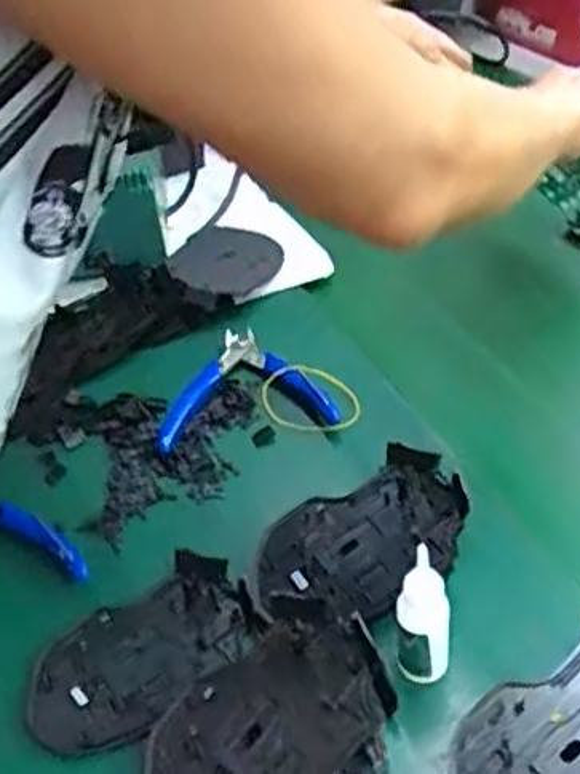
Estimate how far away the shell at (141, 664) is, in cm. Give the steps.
Opposite edges: (34, 740), (243, 581)
Actual size across the line of sight: about 12.6 cm
Size in pixels = sqrt((243 - 34)^2 + (740 - 581)^2) = 263 px
Focal length: about 890 px
Depth = focal length * actual size / size in pixels = 890 * 12.6 / 263 = 42.6 cm
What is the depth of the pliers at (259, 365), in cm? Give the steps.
Opposite edges: (156, 437), (339, 408)
Actual size across the line of sight: about 12.0 cm
Size in pixels = sqrt((339 - 156)^2 + (437 - 408)^2) = 185 px
Depth = focal length * actual size / size in pixels = 890 * 12.0 / 185 = 57.7 cm
